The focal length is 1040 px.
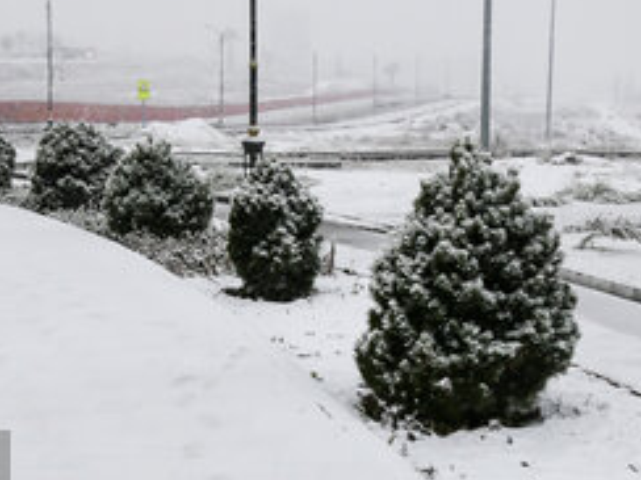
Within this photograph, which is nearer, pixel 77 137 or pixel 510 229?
pixel 510 229

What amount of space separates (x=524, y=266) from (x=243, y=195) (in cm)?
497

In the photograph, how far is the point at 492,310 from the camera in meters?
7.00

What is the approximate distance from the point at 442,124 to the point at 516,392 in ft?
216

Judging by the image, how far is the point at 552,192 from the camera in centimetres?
2608

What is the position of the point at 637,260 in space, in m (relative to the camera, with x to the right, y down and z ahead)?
(4.61, 0.29, 15.66)

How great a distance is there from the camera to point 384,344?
23.8 ft

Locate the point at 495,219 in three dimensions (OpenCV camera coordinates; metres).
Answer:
(1.19, -0.15, 7.22)

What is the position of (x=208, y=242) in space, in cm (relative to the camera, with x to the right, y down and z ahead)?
(-157, 3, 1448)

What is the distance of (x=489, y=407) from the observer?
23.3ft

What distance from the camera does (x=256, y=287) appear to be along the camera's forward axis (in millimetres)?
11507

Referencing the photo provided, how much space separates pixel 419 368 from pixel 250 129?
1243cm

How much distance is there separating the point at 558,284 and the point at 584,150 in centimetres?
3915

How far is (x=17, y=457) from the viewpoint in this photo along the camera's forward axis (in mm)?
5749

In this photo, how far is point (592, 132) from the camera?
7112 centimetres

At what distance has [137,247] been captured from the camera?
13970 mm

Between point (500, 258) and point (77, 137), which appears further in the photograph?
point (77, 137)

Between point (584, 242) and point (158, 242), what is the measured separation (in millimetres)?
6718

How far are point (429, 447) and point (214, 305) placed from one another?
12.2ft

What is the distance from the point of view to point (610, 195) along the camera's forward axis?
2534 centimetres
